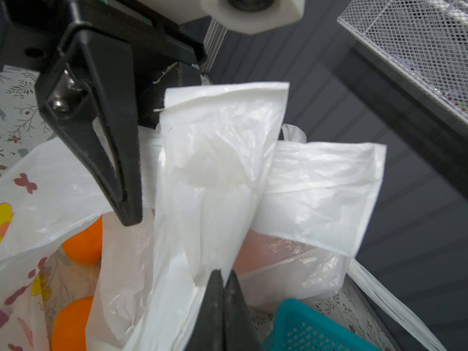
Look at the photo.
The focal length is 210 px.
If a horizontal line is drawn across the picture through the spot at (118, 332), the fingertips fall above it.
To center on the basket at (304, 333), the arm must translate right.
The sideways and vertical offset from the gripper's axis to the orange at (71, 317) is 15 centimetres left and 13 centimetres down.
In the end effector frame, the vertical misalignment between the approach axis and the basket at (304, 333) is 23 centimetres down.
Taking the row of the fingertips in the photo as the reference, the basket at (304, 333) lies below it.
